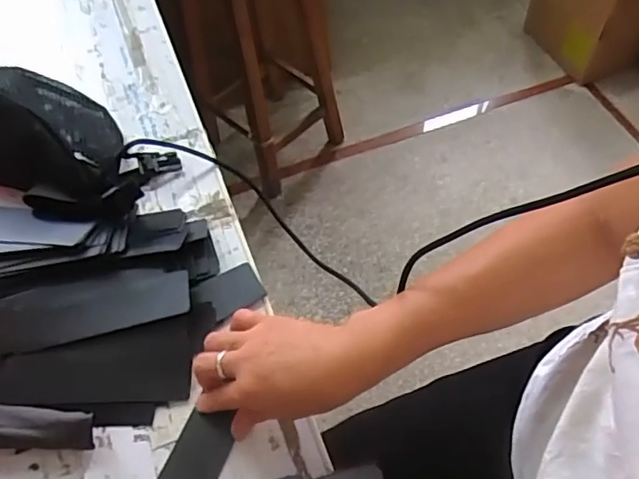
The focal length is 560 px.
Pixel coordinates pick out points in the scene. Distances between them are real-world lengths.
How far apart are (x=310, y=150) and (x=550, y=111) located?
2.372 ft

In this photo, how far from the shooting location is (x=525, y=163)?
4.957 ft

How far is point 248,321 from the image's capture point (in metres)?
0.472

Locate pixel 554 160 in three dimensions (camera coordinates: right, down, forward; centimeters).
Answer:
(65.1, -21.8, 149.2)

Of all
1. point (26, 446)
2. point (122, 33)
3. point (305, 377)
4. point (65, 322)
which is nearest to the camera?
point (305, 377)

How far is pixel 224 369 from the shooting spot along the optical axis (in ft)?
1.455

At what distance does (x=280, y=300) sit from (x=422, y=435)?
2.796 ft

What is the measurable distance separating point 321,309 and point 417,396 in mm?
797

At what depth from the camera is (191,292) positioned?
55.0 centimetres

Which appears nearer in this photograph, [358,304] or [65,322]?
[65,322]

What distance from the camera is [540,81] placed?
175.8cm

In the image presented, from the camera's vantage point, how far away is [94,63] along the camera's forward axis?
2.429 feet

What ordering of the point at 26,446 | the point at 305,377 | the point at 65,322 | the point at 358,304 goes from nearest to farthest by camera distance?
1. the point at 305,377
2. the point at 26,446
3. the point at 65,322
4. the point at 358,304

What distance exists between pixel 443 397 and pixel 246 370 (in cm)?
24.9

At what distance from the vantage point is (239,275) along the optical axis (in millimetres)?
559

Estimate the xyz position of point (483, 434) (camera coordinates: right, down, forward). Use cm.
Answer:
(17.0, 20.1, 56.3)

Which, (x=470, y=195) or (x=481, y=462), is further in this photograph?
(x=470, y=195)

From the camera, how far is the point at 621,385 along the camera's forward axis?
0.264 m

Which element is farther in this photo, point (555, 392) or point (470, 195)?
point (470, 195)

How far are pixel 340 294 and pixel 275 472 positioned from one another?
952 mm

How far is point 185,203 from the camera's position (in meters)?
0.614

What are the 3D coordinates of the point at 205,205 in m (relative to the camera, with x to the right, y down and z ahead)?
(-0.115, -0.035, 0.609)

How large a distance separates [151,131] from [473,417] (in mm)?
478
